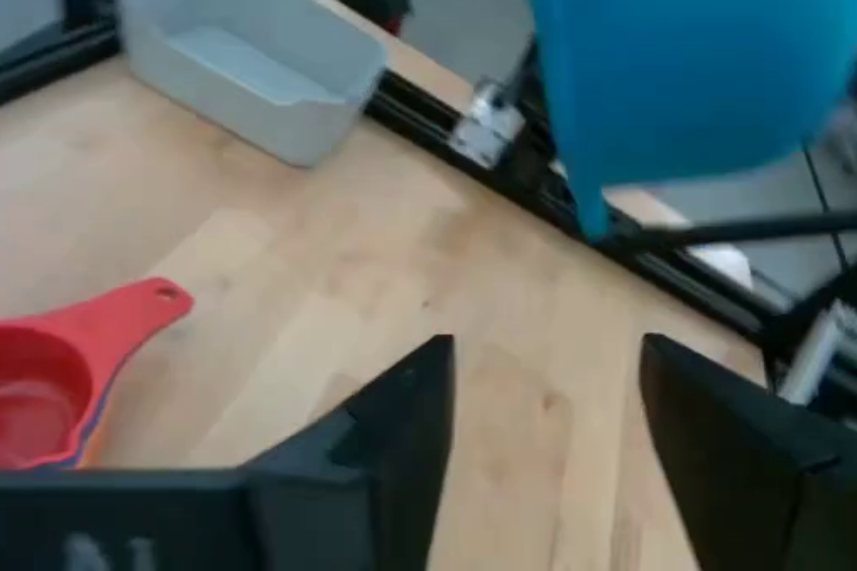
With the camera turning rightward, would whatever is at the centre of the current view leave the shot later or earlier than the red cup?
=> Later
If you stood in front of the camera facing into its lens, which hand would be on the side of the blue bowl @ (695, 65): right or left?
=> Left
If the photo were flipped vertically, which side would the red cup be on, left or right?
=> Left
